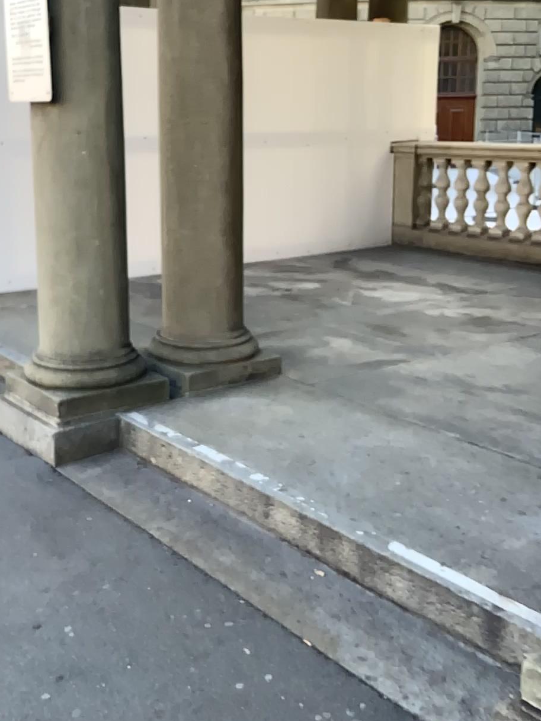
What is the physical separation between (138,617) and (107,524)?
0.68 meters

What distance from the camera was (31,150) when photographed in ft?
13.6

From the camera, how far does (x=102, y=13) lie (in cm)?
395

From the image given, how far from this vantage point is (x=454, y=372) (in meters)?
4.82

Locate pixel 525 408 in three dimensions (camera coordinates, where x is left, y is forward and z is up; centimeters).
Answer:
(-112, 430, -21)

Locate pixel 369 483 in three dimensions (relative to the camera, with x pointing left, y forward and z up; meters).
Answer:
(-0.36, 3.52, -0.44)

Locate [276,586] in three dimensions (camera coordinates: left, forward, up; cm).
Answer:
(-2, 309, -71)

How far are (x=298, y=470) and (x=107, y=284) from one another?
1.29 meters

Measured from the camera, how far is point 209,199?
4539mm

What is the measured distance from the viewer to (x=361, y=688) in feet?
8.47

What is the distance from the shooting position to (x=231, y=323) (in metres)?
4.74

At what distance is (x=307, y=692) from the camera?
8.42 feet

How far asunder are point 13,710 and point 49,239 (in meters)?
2.28

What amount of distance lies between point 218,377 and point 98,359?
640 mm

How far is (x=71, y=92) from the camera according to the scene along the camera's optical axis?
4004 mm

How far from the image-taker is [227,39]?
4.39 metres
